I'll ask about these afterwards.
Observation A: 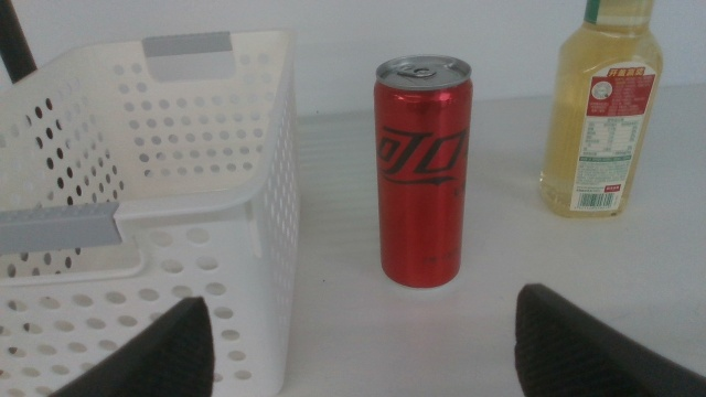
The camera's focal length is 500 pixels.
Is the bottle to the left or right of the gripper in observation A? right
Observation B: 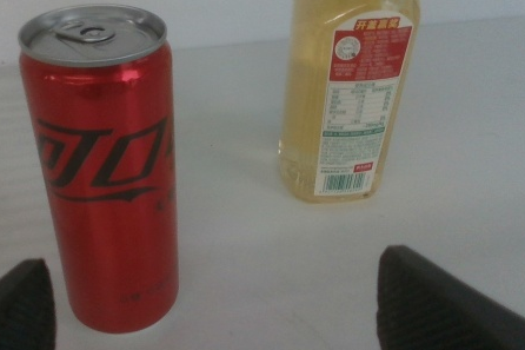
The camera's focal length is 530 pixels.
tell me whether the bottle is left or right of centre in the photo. right
